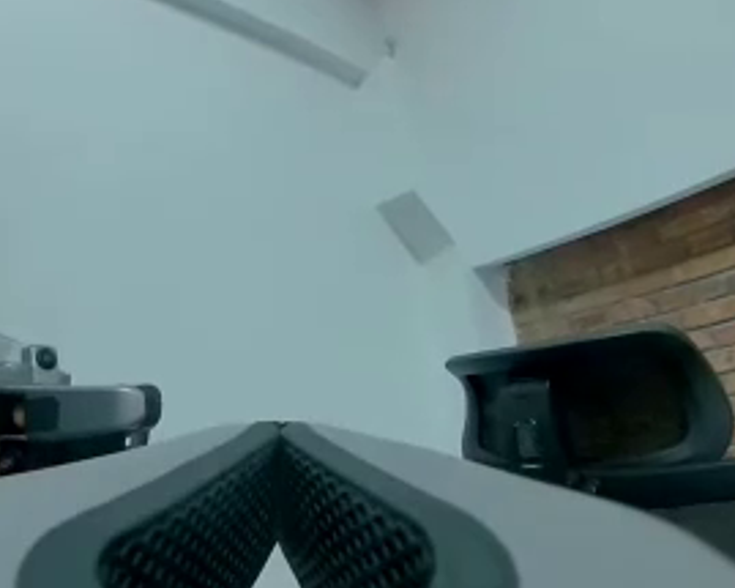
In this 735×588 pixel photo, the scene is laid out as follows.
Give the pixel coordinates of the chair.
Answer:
[624, 417]

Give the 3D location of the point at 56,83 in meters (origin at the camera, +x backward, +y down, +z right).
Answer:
(-0.634, -0.430, -0.645)

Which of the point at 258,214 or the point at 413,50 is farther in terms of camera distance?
the point at 413,50

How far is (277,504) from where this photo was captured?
0.346ft

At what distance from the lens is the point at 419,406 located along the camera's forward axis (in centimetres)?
122.5

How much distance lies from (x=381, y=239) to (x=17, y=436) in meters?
1.10

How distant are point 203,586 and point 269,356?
0.84 meters

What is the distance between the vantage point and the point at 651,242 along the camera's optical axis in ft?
3.39

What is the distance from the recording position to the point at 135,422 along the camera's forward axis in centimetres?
22.1

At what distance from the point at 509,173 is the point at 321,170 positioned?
0.56 metres

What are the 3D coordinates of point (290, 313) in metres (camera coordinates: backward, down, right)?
(-0.968, 0.047, -0.179)

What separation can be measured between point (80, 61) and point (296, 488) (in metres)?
1.00

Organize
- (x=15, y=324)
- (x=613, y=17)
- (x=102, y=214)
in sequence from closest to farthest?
(x=15, y=324) → (x=102, y=214) → (x=613, y=17)

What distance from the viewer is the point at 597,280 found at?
3.746 feet

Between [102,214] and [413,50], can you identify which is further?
[413,50]

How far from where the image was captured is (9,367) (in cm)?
22.6

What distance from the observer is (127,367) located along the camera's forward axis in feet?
2.22

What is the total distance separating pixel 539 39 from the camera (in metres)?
1.10
